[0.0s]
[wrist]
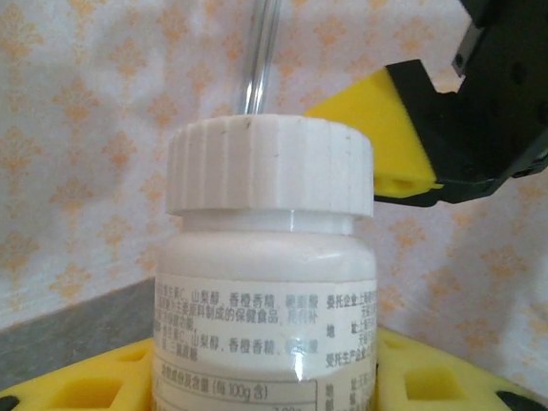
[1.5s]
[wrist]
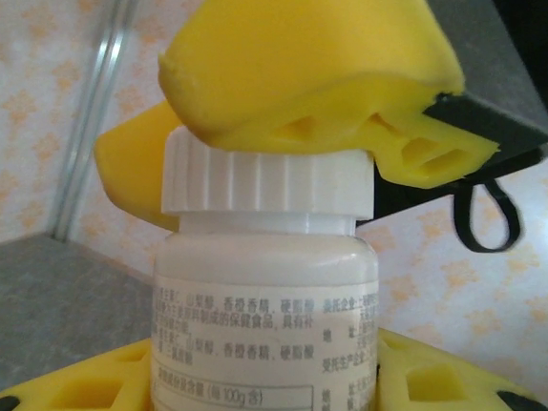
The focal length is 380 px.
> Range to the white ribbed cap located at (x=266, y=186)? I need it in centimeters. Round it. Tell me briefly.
It's about 6 centimetres away.
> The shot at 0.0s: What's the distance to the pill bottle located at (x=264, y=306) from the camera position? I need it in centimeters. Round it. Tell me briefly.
About 6 centimetres.
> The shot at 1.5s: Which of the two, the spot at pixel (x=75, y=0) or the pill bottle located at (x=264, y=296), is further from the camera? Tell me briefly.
The more distant is the spot at pixel (x=75, y=0).
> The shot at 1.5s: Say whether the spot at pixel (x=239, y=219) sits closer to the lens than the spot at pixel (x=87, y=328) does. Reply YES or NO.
YES
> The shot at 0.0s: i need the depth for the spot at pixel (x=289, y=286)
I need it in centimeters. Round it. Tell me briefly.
About 6 centimetres from the camera.
